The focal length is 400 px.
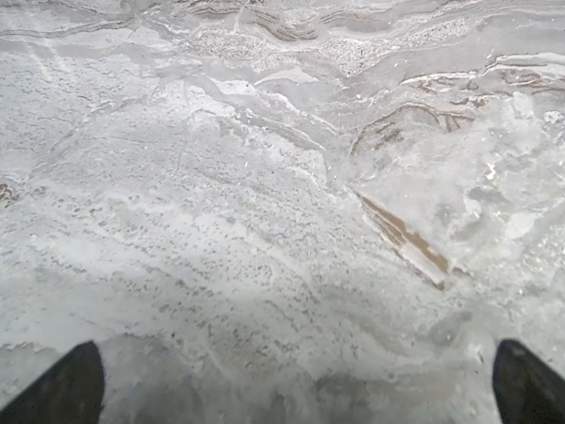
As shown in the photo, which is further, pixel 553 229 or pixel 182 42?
pixel 182 42

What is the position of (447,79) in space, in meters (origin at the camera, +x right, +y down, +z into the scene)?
(0.094, -0.071, 0.216)

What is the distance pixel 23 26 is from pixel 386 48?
0.926ft

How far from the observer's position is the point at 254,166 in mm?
206

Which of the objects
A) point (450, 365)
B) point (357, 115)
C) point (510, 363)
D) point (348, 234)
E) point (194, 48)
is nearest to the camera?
point (510, 363)

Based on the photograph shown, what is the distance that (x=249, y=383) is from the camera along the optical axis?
0.16 meters

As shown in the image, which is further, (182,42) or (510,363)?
(182,42)

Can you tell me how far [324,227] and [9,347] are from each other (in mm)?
136

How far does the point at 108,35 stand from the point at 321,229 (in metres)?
0.22

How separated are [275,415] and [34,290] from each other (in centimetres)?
11.8

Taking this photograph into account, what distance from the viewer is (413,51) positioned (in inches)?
9.13

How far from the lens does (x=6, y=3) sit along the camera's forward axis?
1.088ft

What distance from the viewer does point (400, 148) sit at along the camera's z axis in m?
0.20

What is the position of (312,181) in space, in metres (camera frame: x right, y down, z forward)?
(0.015, -0.015, 0.196)

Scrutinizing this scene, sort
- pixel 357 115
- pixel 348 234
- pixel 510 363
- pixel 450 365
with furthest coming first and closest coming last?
1. pixel 357 115
2. pixel 348 234
3. pixel 450 365
4. pixel 510 363

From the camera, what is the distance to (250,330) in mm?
166

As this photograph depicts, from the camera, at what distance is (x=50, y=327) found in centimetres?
18.0

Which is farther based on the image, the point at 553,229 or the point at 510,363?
the point at 553,229

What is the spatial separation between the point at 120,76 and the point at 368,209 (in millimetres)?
185

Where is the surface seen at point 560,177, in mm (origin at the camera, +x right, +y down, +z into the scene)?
(127, -15, 176)

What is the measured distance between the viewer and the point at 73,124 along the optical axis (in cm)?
24.2

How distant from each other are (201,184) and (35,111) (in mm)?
133

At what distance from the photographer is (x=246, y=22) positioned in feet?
0.89
